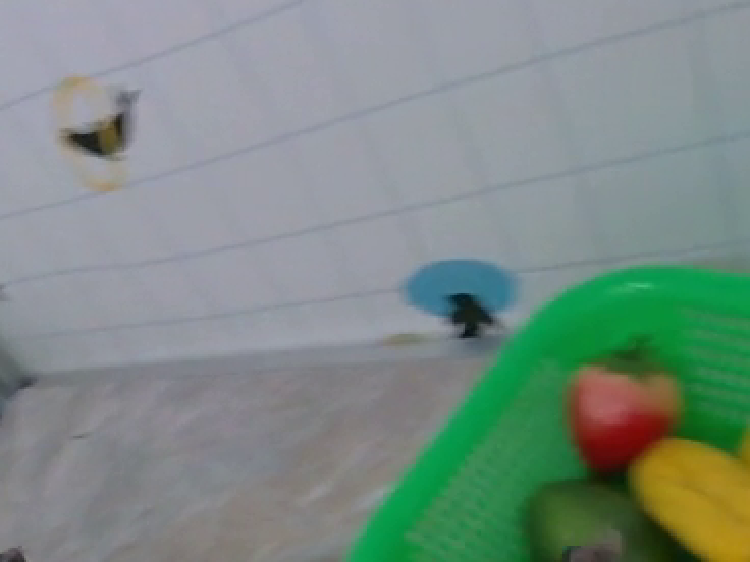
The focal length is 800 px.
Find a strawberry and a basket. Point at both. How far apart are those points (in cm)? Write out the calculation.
Strawberry: at (620, 410), depth ≈ 40.3 cm
Basket: at (433, 526), depth ≈ 39.8 cm
Gap in the image plane ≈ 11.2 cm
Depth gap = 40.3 - 39.8 = 0.5 cm
Distance = √(gap in the image plane² + depth gap²) = √(11.2² + 0.5²) = 11.2 cm
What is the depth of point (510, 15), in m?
0.449
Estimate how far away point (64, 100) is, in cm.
62.5
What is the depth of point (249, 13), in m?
0.511
